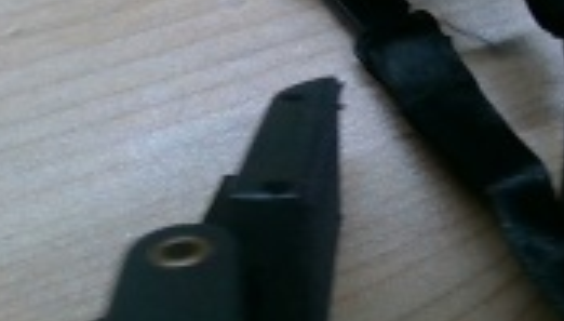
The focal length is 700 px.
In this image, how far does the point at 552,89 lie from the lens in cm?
10.3

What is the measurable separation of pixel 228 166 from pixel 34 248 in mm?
31

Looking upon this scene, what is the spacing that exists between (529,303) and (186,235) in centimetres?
5.5

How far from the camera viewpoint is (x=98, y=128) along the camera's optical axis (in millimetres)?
120

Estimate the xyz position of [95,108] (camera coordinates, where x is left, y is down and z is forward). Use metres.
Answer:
(0.030, -0.009, 0.121)

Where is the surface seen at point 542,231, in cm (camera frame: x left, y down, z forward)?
(-3.4, 0.9, 9.0)

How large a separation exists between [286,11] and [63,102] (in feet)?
0.132

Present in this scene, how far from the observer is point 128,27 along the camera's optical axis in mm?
126

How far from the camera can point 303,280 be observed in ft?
0.243

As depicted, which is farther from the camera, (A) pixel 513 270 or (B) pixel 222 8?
(B) pixel 222 8

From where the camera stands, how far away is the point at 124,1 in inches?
5.02

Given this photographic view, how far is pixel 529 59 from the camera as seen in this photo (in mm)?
108

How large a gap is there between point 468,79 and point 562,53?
0.016 metres

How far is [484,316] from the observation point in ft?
0.336

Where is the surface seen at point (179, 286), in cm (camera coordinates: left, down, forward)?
(0.9, 1.1, 6.6)

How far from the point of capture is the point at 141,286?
66 mm

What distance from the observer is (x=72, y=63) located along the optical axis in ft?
0.408

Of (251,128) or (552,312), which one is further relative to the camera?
(251,128)

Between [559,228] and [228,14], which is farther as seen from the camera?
[228,14]

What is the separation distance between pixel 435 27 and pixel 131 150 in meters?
0.052

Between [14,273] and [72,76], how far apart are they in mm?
33
